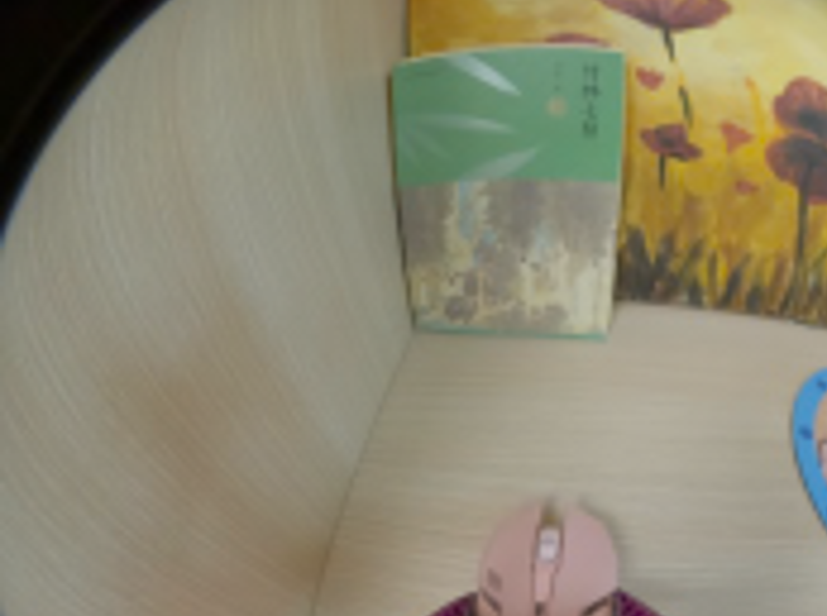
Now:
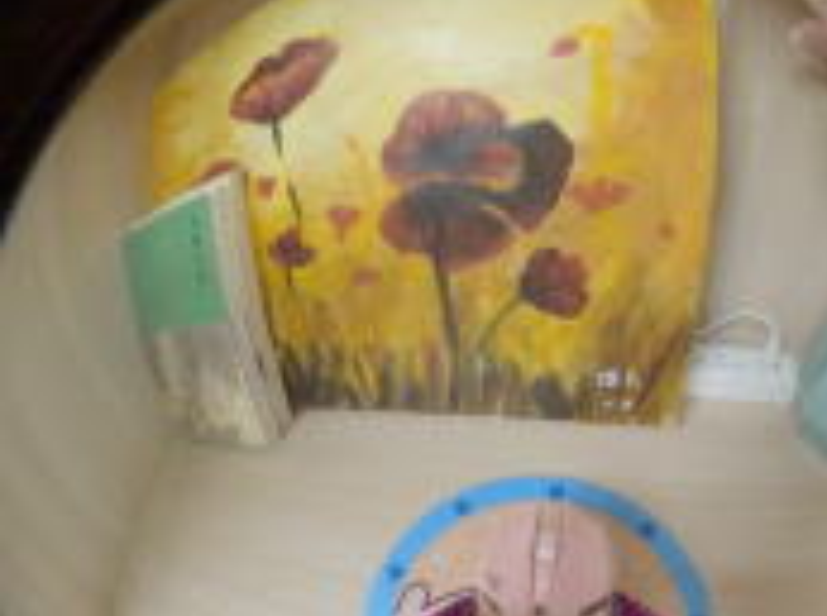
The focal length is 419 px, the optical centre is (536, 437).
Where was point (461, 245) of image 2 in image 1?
[819, 188]
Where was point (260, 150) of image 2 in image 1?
[645, 45]
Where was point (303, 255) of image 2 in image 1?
[685, 151]
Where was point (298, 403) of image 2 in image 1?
[625, 294]
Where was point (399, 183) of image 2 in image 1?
[784, 129]
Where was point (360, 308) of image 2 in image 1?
[733, 211]
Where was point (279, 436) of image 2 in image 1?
[609, 325]
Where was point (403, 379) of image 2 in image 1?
[750, 281]
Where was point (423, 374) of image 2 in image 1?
[769, 279]
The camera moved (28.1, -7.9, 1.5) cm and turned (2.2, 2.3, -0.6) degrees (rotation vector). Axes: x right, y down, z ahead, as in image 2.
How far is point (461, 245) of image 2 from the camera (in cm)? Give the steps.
In image 1: (819, 188)
Lens distortion: too large to triangulate
Depth ≈ 24.4 cm
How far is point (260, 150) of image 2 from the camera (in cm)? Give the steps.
In image 1: (645, 45)
Lens distortion: too large to triangulate
Depth ≈ 19.4 cm
